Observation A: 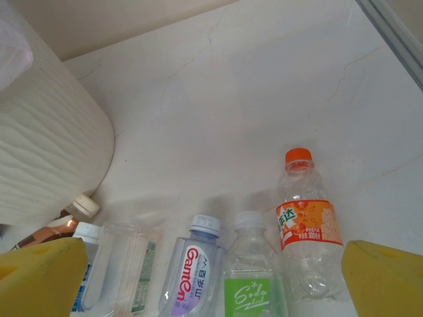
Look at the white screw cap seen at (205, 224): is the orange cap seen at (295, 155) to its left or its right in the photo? Right
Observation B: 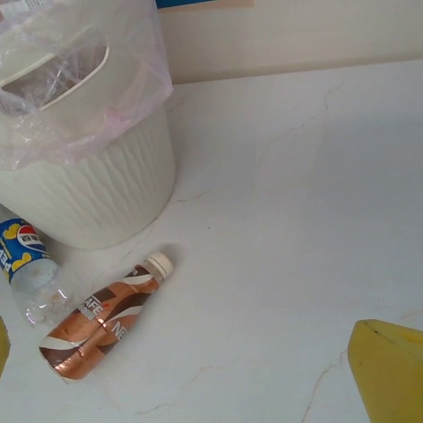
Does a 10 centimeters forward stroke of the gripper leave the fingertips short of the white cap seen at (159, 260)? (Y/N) Y
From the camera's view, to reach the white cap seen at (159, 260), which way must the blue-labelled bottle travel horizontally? Right
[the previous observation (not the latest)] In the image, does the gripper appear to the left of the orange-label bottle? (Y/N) Y
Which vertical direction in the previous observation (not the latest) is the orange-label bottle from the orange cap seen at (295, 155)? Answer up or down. Down
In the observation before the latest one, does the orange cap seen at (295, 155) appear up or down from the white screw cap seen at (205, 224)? Up
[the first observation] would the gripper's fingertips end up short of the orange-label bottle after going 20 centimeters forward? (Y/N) N
